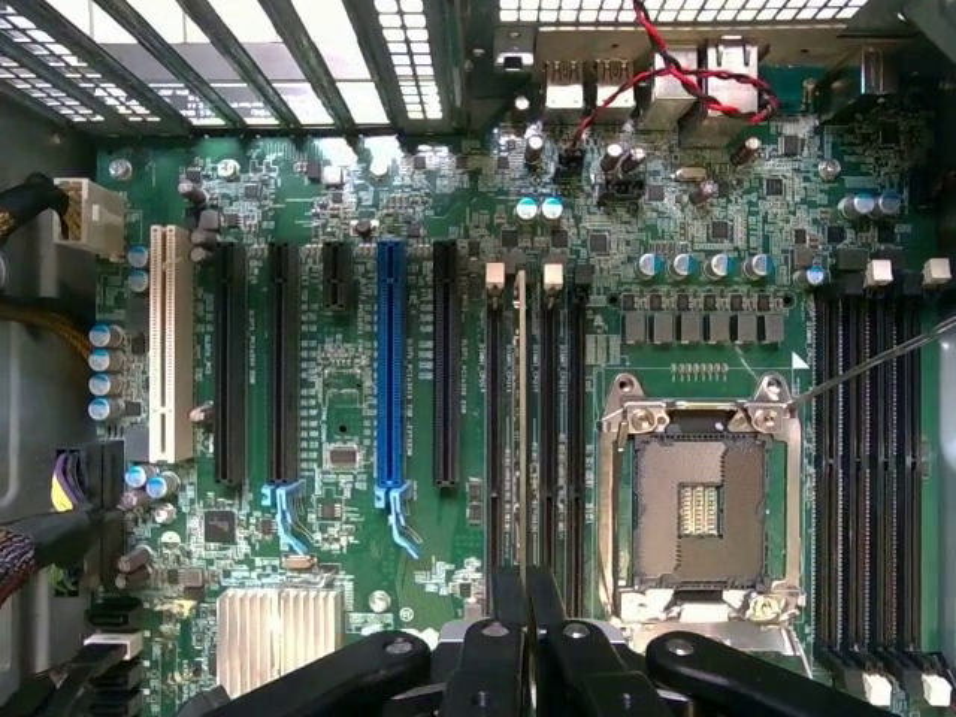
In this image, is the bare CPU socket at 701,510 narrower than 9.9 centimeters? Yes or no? Yes.
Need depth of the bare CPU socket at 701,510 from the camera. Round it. Roughly 22 centimeters.
